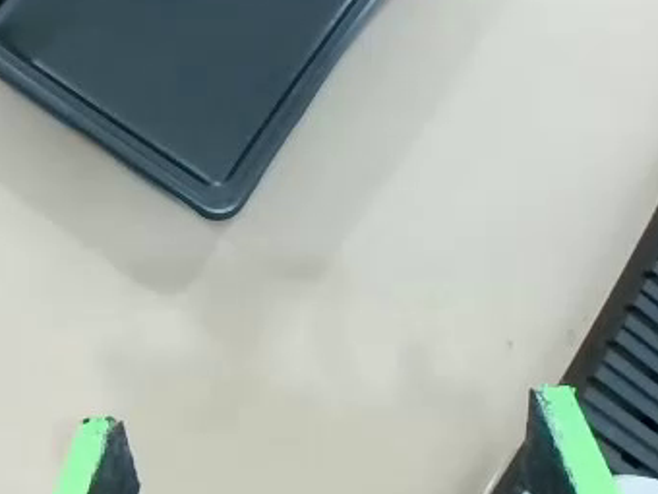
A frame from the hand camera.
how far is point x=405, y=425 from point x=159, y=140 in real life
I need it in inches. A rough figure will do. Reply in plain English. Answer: A straight line from point x=159, y=140 to point x=405, y=425 would be 5 inches long.
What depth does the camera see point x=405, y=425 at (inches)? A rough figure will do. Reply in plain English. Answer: The camera is separated from point x=405, y=425 by 10 inches.
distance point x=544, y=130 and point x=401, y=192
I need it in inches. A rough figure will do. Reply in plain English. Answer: Going straight from point x=544, y=130 to point x=401, y=192 covers 3 inches.
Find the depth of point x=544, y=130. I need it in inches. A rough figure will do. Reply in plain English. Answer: The photo places point x=544, y=130 at a depth of 11 inches.
